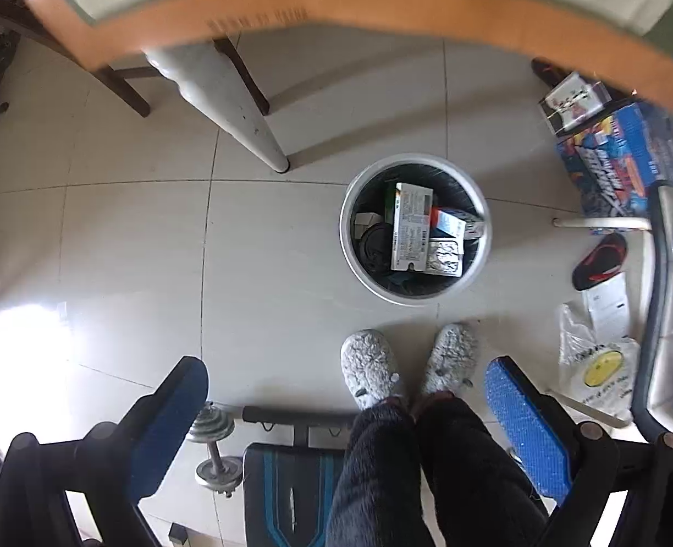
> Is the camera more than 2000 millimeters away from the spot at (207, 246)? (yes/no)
no
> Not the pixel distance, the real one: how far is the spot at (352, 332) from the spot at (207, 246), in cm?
43.8 centimeters
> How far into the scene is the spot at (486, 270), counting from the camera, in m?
0.807 meters
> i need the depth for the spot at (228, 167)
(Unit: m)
0.832 meters
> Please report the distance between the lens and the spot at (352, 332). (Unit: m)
0.831 meters
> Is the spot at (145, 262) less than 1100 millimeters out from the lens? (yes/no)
yes
